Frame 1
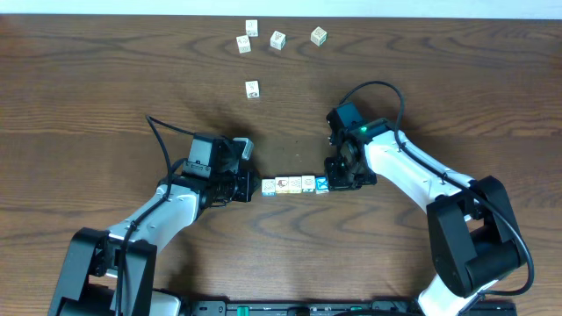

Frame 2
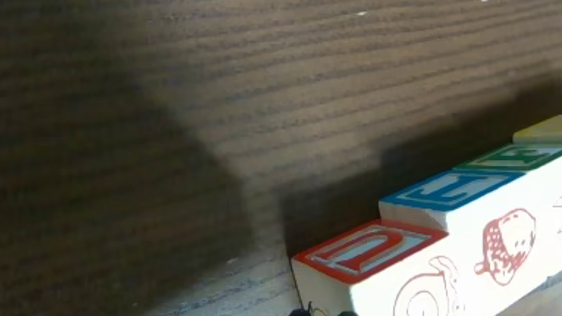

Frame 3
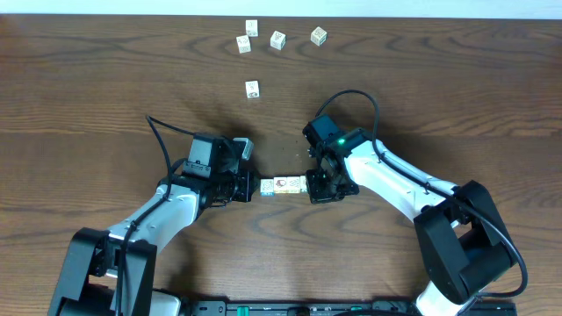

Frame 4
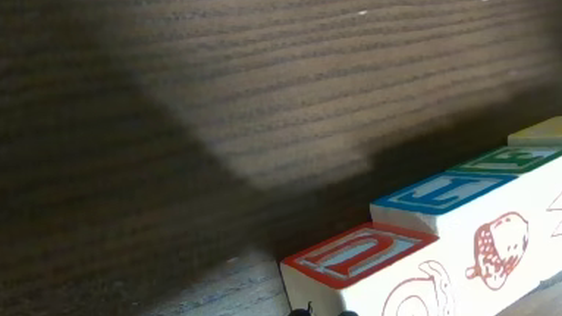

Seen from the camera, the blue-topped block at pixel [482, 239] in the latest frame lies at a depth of 110 millimeters.
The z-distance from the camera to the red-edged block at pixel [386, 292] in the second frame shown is 99 millimeters.
